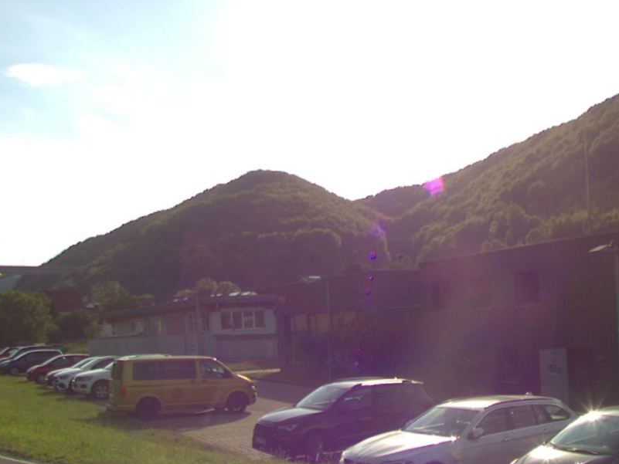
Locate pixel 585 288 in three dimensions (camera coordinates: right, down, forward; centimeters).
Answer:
(920, 183, 2511)

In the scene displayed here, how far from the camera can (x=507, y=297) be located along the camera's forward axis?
28262 millimetres

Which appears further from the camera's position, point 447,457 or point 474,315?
point 474,315

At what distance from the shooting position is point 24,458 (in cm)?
970

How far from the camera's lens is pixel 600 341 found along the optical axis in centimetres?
2439

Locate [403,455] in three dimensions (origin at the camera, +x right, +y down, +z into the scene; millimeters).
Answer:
(1451, 3321, 11435)

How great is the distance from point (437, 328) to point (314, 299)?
35.7 ft

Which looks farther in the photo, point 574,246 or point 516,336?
point 516,336

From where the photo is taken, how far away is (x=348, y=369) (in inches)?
1352

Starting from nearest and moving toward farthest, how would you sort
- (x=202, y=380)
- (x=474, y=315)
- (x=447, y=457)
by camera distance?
(x=447, y=457), (x=202, y=380), (x=474, y=315)

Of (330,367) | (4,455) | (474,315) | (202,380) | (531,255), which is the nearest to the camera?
(4,455)

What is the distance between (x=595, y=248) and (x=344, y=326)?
1270cm

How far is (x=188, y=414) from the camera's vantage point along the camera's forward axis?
26606 mm

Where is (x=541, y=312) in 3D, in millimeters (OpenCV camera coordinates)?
(8213, 2747, 26654)

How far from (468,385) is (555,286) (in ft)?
16.3

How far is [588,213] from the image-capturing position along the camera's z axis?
129 ft

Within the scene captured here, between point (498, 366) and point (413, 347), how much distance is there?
5.26m

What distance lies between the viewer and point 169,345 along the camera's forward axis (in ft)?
233

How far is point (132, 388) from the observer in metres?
24.0

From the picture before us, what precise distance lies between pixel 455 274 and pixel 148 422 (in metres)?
13.7

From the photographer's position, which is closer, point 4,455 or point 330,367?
point 4,455

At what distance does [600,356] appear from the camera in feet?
79.7

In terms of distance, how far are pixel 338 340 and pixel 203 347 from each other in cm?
3151
